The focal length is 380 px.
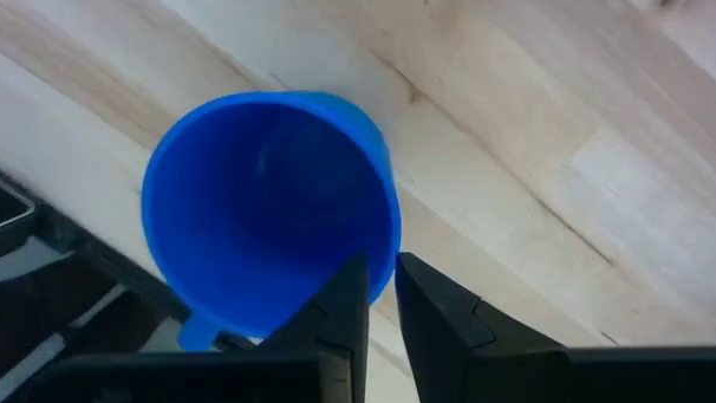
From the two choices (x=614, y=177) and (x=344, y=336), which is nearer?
(x=344, y=336)

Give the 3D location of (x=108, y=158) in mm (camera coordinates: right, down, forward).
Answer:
(-137, -23, 206)

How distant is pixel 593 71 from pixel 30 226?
309 millimetres

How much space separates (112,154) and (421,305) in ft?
0.65

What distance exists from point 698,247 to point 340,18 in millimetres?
220

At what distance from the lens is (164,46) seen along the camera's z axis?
0.19 m

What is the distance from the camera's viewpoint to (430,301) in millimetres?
75

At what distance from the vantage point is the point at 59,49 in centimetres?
19.3

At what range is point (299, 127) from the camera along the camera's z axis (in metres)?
0.19

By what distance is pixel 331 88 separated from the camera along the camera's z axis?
7.50 inches

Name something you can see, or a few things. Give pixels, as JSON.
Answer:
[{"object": "blue mug", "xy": [261, 215]}]

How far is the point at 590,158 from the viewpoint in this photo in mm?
193

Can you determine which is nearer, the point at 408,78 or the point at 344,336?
the point at 344,336

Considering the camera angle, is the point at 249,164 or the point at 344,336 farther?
the point at 249,164

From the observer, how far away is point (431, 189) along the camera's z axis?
204 millimetres

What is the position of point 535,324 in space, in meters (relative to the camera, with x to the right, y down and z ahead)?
(0.104, 0.072, 0.223)

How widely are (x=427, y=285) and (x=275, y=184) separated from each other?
0.439 feet

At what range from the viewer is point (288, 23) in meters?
0.18
